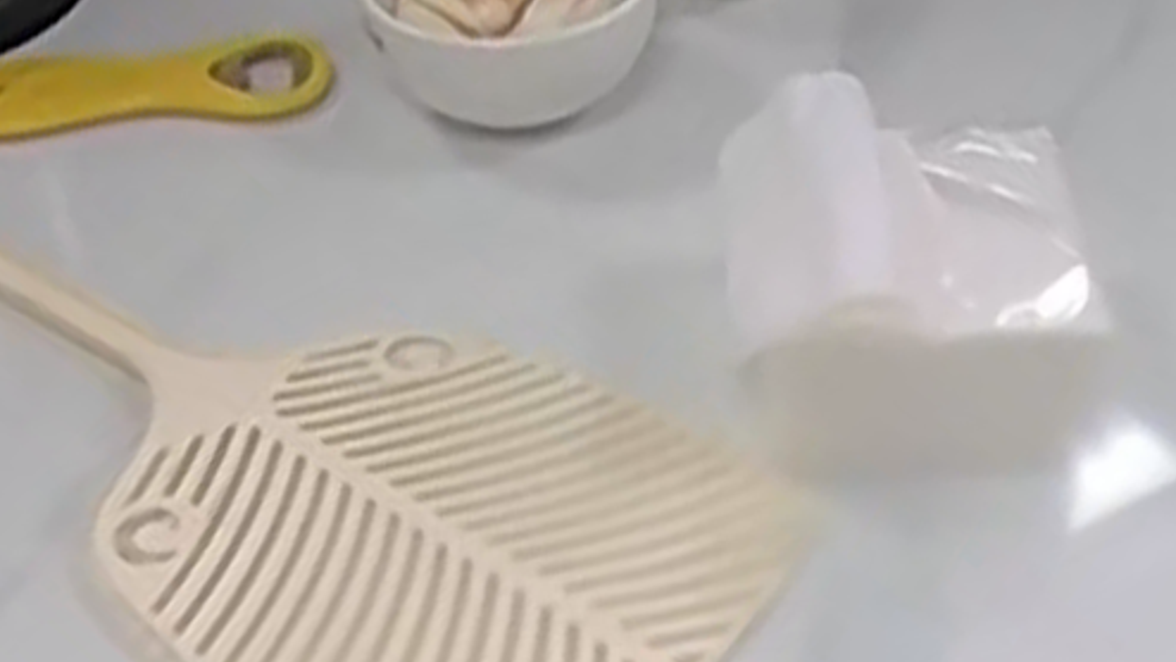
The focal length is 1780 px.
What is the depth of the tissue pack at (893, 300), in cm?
49.0
